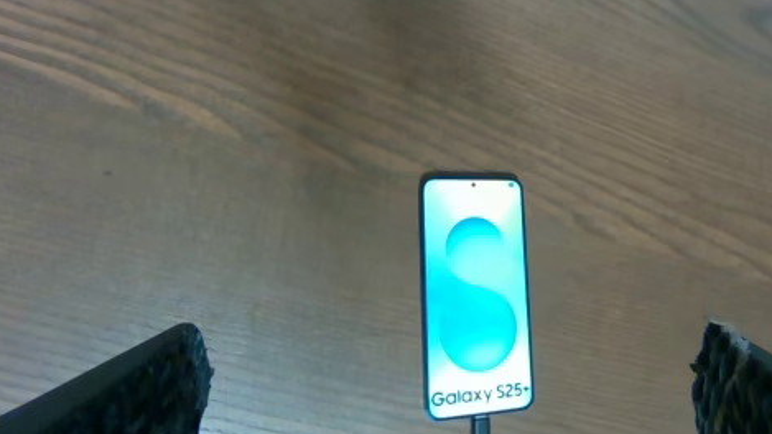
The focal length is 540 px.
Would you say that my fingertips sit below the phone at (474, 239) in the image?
Yes

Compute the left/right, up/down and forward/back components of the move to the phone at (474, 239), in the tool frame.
Right by 0.9 centimeters; down by 13.0 centimeters; forward by 23.9 centimeters

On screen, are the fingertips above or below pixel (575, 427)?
Above

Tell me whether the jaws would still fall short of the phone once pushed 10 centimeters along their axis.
Yes

